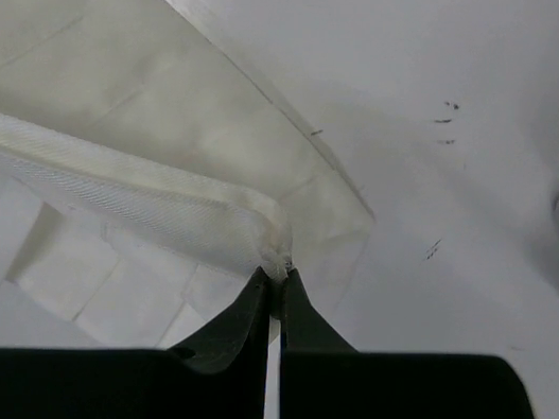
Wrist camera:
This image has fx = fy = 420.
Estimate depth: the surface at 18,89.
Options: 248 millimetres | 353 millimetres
248 millimetres
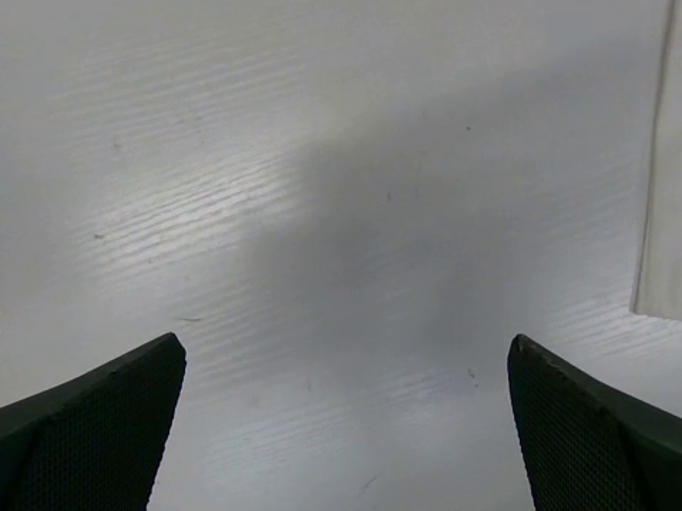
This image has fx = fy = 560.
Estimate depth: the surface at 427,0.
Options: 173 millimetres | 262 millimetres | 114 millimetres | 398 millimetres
262 millimetres
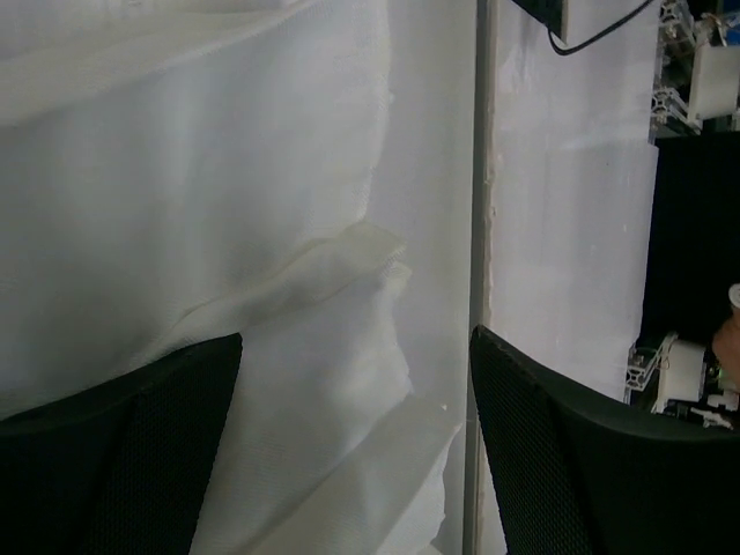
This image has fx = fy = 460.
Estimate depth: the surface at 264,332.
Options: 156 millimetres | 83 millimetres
156 millimetres
